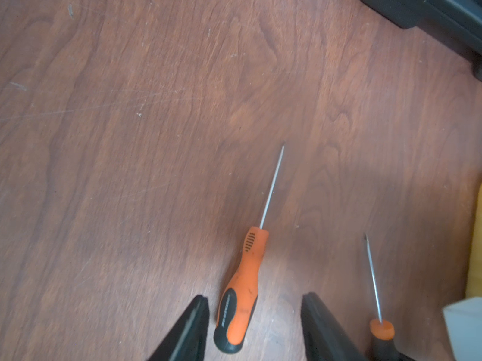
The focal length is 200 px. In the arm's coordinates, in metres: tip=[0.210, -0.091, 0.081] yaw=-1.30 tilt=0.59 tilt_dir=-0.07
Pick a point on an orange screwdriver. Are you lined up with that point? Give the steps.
Orange screwdriver: pixel (249, 268)
Where the gripper would land: (240, 264)
Gap right in the image ≈ 0.006 m
Gap up in the image ≈ -0.003 m
Image right, in the arm's axes = (cos(yaw), sin(yaw)) = (cos(-1.30), sin(-1.30)) = (0.267, -0.964)
Image up, in the arm's axes = (-sin(yaw), cos(yaw)) = (0.964, 0.267)
Move = gap right × image right + gap up × image up = 0.006 × (0.267, -0.964) + (-0.003) × (0.964, 0.267) = (-0.001, -0.007) m
New position = tip + move = (0.210, -0.091) + (-0.001, -0.007) = (0.209, -0.098) m
Distance to move = √((-0.001)² + (-0.007)²) = 0.007 m
Lined up (within 0.02 m)? 0.007 < 0.02, so yes
